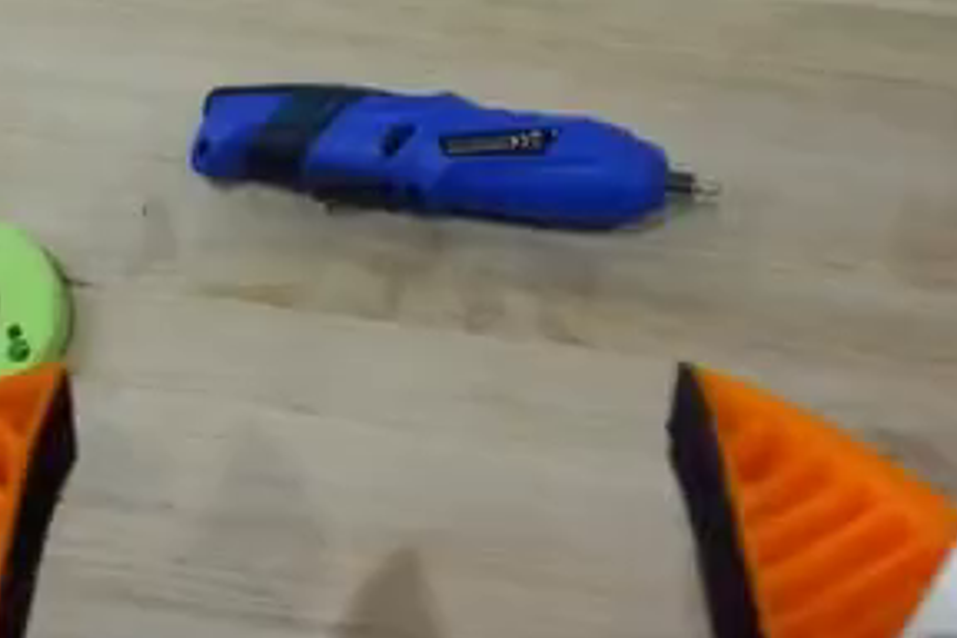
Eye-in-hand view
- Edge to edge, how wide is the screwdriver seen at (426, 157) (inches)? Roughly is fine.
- My estimate is 2 inches.
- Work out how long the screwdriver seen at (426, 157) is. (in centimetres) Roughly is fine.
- around 22 centimetres
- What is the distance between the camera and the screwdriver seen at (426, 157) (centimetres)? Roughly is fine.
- It's 51 centimetres away.
